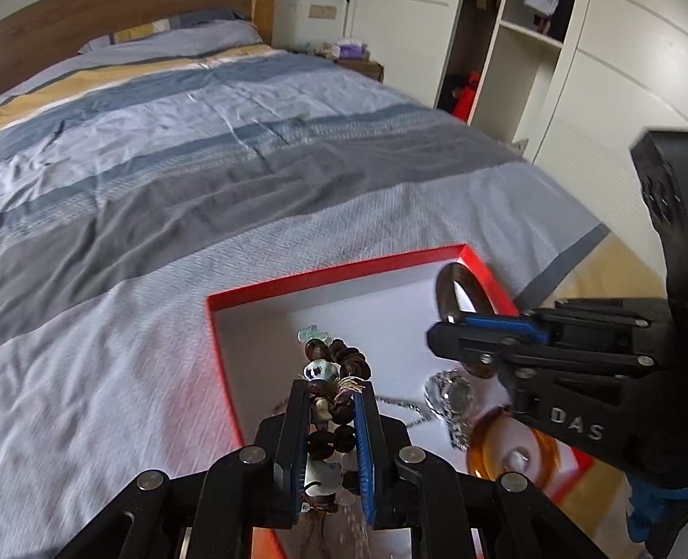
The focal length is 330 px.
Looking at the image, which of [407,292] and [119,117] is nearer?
[407,292]

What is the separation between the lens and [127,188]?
336mm

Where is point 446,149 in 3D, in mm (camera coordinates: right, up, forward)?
(167, 214, 499)

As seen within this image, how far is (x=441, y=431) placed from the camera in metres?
0.198

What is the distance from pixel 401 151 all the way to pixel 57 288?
0.459m

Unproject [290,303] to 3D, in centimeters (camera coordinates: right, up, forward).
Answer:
(-3.6, -1.6, 22.6)

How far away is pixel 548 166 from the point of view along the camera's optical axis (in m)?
1.041

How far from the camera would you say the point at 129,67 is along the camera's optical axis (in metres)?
0.810

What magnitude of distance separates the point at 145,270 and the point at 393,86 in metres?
1.675

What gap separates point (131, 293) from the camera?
0.233 m

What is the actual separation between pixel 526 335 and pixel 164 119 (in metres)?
0.626

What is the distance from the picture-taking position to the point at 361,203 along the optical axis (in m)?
0.338

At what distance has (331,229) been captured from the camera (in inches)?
11.96

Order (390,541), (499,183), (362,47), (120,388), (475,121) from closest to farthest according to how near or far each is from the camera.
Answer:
(390,541)
(120,388)
(499,183)
(475,121)
(362,47)

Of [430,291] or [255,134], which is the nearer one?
[430,291]

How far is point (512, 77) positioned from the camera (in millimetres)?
1238

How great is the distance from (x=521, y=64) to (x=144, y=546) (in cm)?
183.0

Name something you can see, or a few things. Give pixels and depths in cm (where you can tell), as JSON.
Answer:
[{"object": "silver watch", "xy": [452, 402], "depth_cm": 20.3}, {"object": "brown beaded bracelet", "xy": [341, 364]}, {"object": "tissue box", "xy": [352, 52], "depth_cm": 148.3}]
